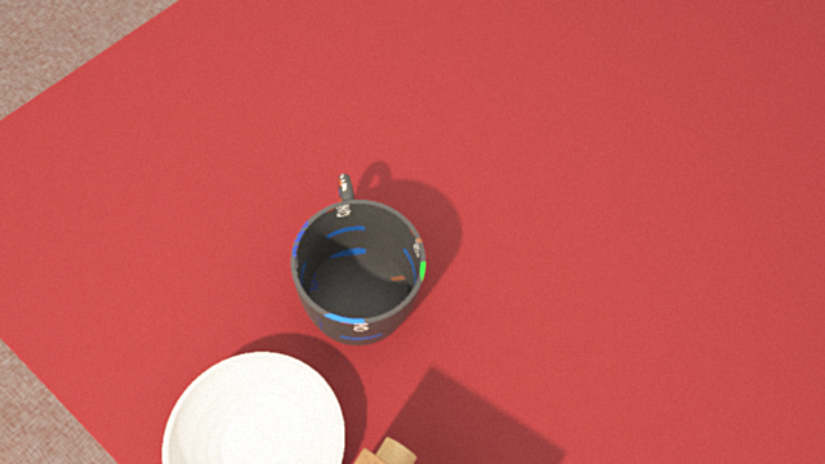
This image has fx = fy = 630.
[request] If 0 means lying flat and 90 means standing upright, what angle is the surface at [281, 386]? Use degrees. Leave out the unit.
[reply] 38
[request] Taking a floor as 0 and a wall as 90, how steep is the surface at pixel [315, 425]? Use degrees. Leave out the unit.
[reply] 36
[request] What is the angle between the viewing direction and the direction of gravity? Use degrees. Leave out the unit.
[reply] 26
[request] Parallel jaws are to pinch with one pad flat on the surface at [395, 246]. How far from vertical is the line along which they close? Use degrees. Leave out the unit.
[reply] 85
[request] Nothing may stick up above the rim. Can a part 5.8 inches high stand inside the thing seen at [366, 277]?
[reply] no
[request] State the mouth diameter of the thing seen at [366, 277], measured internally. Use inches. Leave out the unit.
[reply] 3.4
